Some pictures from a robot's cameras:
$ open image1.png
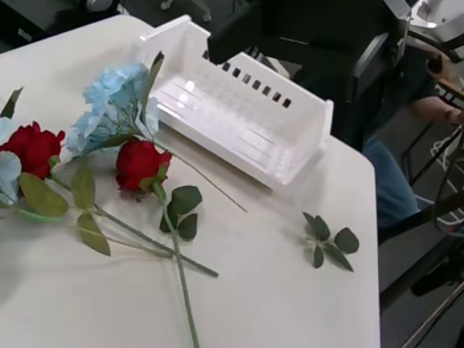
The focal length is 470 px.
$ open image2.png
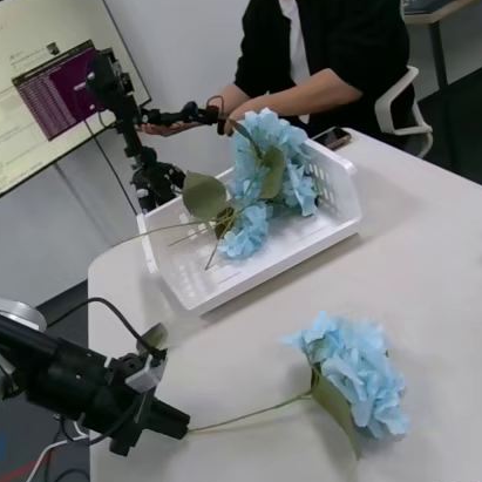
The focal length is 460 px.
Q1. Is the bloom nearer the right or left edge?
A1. Right

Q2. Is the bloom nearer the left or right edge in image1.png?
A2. Left

